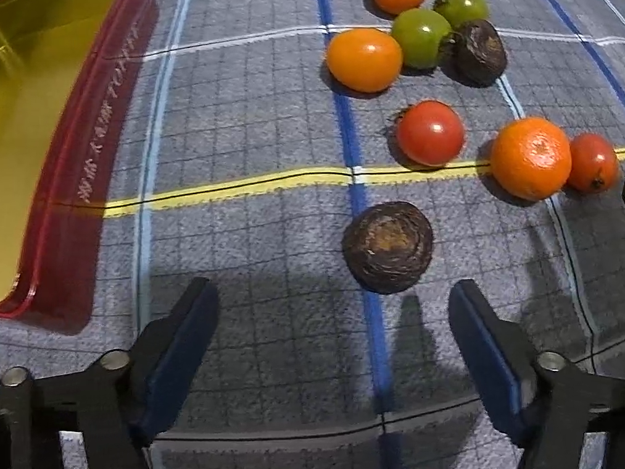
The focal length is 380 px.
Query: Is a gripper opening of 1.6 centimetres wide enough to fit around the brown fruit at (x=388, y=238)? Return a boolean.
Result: false
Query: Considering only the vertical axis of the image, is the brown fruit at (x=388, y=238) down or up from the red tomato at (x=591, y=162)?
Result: down
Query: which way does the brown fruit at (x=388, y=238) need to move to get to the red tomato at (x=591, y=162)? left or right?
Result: right
